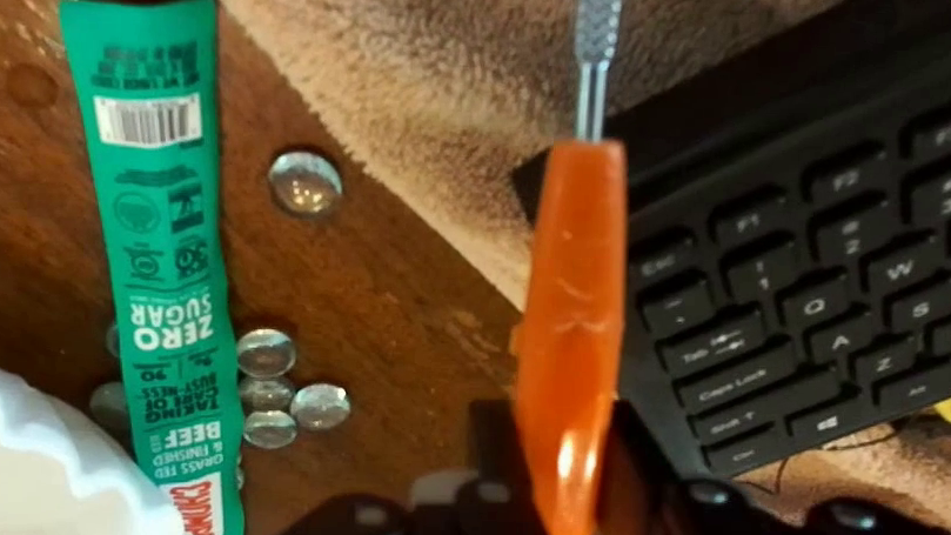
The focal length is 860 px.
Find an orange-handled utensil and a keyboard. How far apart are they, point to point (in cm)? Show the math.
Orange-handled utensil: pixel (582, 234), depth ≈ 14.9 cm
Keyboard: pixel (856, 255), depth ≈ 18.8 cm
Gap in the image plane ≈ 6.8 cm
Depth gap = 18.8 - 14.9 = 3.9 cm
Total distance = √(gap in the image plane² + depth gap²) = √(6.8² + 3.9²) = 7.8 cm
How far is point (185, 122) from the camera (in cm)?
19.1
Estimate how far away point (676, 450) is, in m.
0.243
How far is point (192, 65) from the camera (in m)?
0.183
